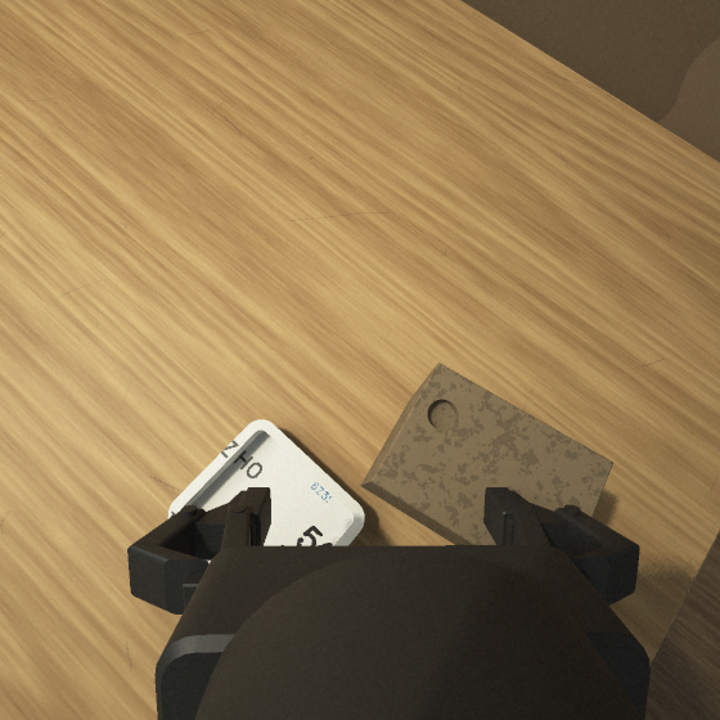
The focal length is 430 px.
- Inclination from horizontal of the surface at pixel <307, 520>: 0 degrees
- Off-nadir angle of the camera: 18 degrees
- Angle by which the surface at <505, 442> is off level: 0 degrees
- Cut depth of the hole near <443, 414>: 0.4 cm
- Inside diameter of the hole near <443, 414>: 1.3 cm
